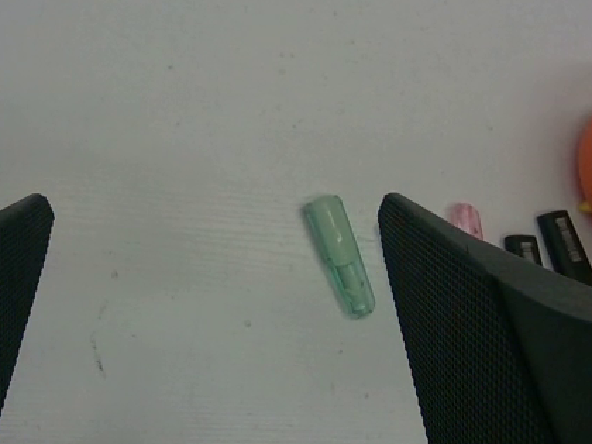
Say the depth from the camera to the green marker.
I'd estimate 37.9cm.
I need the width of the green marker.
Looks like 2.4cm.
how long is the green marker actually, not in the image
Best guess, 8.4cm.
